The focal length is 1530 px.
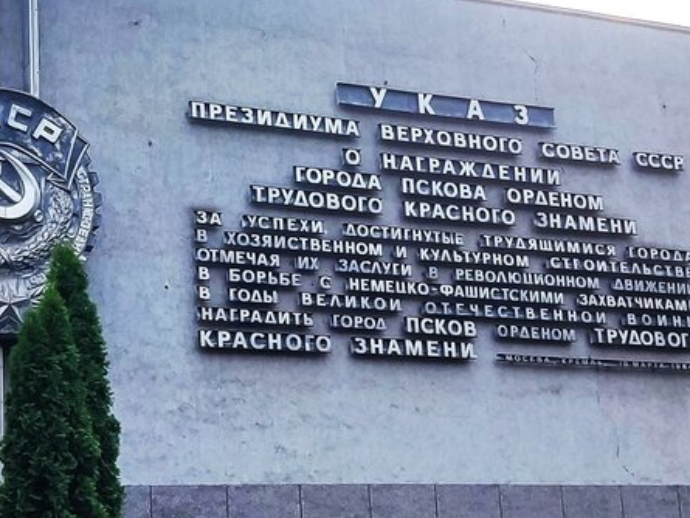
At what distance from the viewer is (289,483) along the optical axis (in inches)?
648

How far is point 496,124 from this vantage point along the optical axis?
18.9 meters

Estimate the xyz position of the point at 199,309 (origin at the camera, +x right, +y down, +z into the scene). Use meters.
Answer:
(-1.56, 0.54, 16.36)

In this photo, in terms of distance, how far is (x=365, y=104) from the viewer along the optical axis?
18.1 metres

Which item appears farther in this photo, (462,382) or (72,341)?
(462,382)

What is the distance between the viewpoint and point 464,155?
18.5m

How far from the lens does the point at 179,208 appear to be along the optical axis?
16654mm

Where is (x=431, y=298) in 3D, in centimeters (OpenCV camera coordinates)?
(99, 46, 1772)

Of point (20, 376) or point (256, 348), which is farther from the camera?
point (256, 348)

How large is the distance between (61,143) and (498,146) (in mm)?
5575

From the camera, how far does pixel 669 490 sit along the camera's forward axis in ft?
61.1

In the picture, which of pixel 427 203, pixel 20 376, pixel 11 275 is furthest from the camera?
pixel 427 203

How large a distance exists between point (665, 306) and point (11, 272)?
8.29 metres

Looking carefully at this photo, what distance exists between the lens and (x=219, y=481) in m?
16.1

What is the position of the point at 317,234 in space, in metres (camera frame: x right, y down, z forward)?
(-0.32, -0.27, 17.20)

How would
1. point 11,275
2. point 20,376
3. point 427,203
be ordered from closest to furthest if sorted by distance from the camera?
1. point 20,376
2. point 11,275
3. point 427,203

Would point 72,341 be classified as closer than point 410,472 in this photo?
Yes

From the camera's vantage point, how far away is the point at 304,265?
16991 millimetres

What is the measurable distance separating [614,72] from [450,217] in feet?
11.5

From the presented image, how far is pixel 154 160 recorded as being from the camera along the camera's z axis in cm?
1670

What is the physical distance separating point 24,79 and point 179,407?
3.83m

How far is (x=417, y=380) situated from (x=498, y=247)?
197 cm

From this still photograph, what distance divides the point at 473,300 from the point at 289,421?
9.22ft
